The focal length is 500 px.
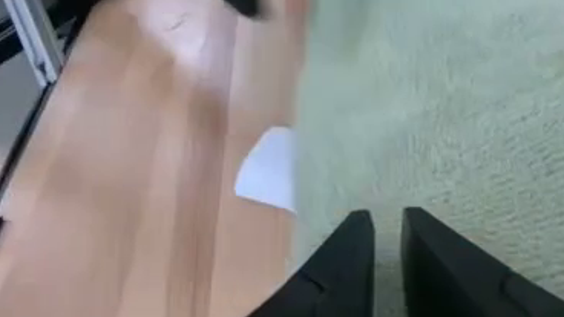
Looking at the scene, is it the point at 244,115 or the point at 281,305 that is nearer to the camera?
the point at 281,305

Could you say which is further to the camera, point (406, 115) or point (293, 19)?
point (293, 19)

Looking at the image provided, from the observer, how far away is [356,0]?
230mm

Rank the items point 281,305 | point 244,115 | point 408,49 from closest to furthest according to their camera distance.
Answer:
1. point 281,305
2. point 408,49
3. point 244,115

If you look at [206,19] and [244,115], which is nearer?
[244,115]

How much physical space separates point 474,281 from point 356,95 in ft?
0.418

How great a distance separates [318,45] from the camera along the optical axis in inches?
8.98

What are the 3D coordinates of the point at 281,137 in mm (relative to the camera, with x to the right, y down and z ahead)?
(0, -9, 215)

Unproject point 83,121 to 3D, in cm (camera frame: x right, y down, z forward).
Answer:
(-12.9, -2.4, 34.1)

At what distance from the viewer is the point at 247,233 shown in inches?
7.59

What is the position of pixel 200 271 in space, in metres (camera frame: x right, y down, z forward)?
(-0.030, 0.043, 0.195)

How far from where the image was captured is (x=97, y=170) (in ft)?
0.950

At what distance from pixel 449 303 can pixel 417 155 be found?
87 mm

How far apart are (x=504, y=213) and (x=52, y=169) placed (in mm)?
280

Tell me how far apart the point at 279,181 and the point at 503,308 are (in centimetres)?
14.1

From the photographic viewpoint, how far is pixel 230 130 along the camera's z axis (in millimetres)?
240

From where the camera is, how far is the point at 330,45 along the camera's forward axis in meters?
0.221

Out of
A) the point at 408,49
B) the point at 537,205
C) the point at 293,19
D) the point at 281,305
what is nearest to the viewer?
the point at 281,305

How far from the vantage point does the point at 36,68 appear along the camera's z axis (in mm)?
428

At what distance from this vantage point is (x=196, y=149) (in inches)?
9.72

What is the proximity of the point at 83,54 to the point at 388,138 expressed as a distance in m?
0.337

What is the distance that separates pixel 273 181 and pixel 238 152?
32mm

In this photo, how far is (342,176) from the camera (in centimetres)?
16.9
